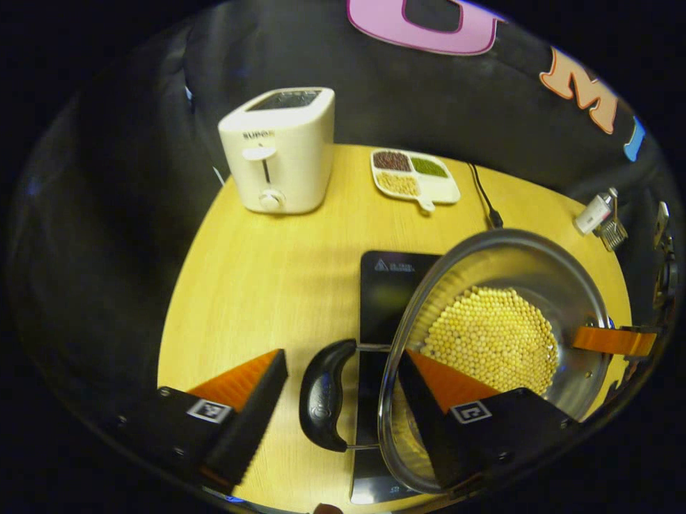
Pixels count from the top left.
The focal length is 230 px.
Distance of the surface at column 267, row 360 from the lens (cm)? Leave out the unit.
12.7
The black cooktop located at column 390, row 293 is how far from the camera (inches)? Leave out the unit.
8.5
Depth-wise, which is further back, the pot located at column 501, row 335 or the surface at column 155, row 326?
surface at column 155, row 326
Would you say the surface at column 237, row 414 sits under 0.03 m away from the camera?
no
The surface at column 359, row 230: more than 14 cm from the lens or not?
yes
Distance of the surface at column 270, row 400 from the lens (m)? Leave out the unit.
0.100
